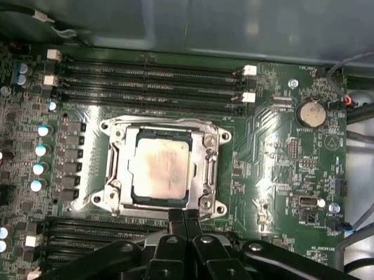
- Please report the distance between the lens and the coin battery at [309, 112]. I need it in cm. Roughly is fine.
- Relative to the camera, the coin battery at [309, 112] sits at a depth of 21 cm.
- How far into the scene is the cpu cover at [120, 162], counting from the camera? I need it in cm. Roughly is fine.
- Relative to the camera, the cpu cover at [120, 162] sits at a depth of 21 cm.
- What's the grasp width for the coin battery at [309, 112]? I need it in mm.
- The breadth of the coin battery at [309, 112] is about 23 mm.
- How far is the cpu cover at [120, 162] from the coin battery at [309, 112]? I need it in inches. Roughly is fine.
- In the real scene, the cpu cover at [120, 162] and the coin battery at [309, 112] are separated by 6 in, point to point.
